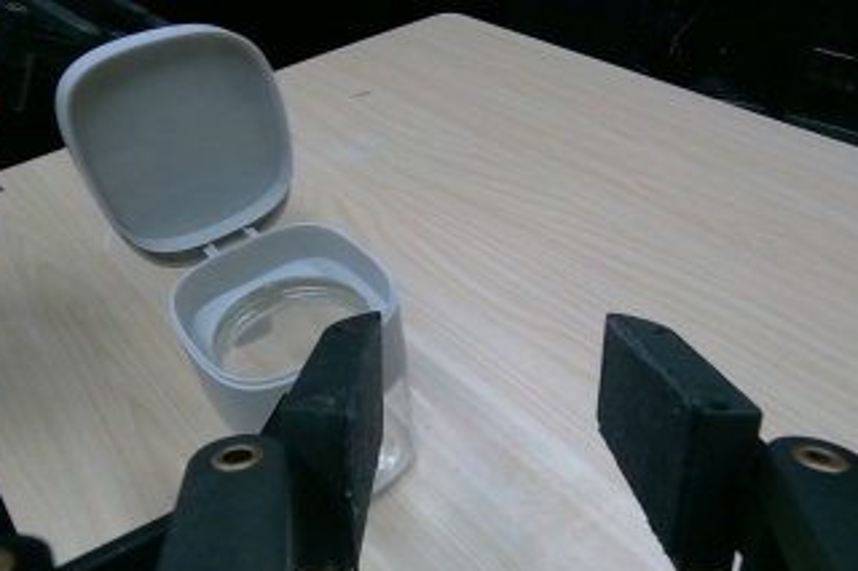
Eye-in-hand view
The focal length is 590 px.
(1) What's the distance from my viewpoint to the lid? Answer in cm.
Solution: 19.9 cm
(2) How much is the width of the lid? Answer in cm.
Solution: 7.5 cm
